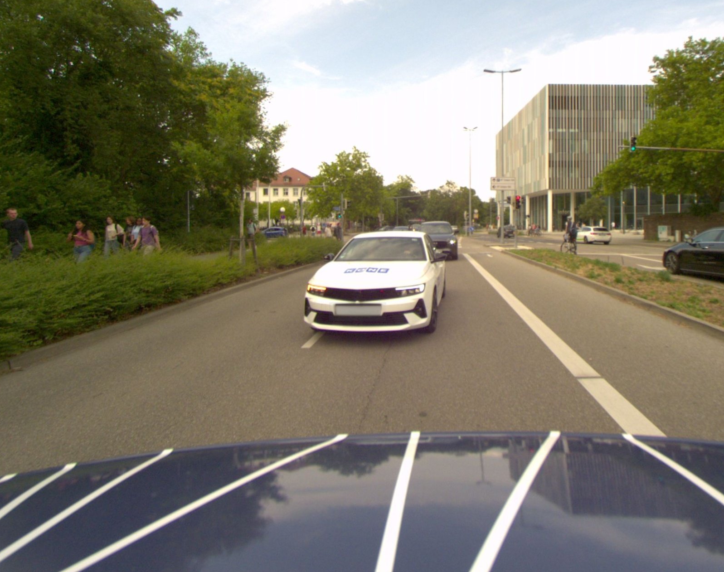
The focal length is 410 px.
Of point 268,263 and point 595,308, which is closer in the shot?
point 595,308

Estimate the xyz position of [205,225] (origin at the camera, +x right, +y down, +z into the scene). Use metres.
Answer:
(-8.20, -3.39, 23.32)

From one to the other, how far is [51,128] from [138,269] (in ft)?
40.0

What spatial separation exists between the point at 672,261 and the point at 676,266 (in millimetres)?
183

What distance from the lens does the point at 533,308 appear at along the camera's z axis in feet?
25.0

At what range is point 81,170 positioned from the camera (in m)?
18.0

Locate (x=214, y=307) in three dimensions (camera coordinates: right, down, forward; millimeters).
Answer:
(-2949, 385, 9214)

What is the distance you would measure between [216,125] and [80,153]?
9648mm

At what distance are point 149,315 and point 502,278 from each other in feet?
28.3

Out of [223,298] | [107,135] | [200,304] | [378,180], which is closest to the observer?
[200,304]

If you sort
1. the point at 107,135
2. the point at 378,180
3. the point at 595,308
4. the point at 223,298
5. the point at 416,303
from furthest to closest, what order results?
the point at 378,180 → the point at 107,135 → the point at 223,298 → the point at 595,308 → the point at 416,303

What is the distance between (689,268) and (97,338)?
42.4 ft

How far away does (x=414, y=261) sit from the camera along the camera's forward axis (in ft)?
23.8

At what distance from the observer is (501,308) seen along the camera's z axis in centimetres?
770

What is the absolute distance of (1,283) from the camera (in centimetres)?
616

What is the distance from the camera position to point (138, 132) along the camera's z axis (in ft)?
57.2

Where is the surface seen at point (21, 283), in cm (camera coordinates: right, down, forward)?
(-444, -9, 621)

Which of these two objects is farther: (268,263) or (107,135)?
(107,135)

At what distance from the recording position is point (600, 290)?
8187mm

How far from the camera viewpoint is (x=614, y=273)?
1058cm

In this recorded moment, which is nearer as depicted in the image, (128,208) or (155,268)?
(155,268)

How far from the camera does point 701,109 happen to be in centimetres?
2650

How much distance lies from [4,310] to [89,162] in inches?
606
